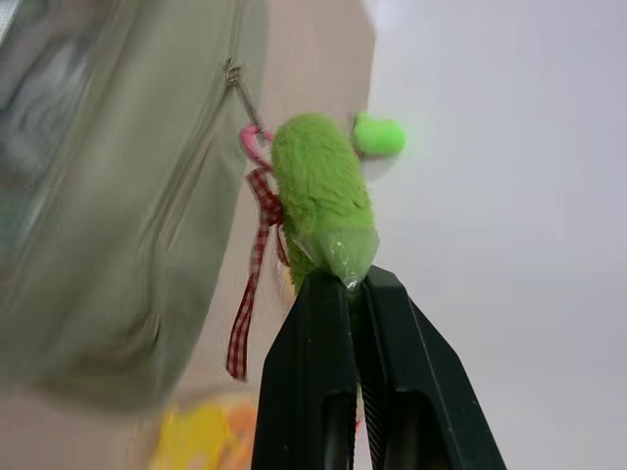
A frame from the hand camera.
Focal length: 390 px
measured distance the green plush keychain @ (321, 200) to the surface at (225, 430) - 27.6 cm
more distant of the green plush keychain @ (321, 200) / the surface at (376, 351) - The green plush keychain @ (321, 200)
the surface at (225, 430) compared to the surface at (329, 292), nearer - The surface at (329, 292)
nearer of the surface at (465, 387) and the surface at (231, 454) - The surface at (465, 387)
